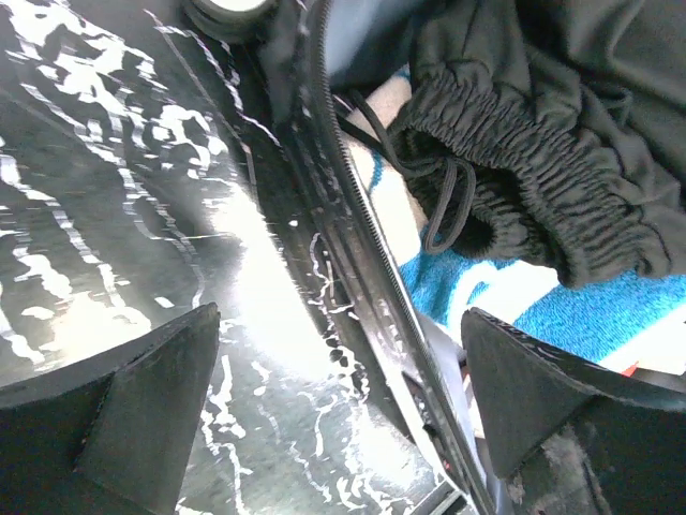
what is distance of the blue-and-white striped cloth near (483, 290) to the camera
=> 23.3 centimetres
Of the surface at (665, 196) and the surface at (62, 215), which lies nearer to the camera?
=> The surface at (665, 196)
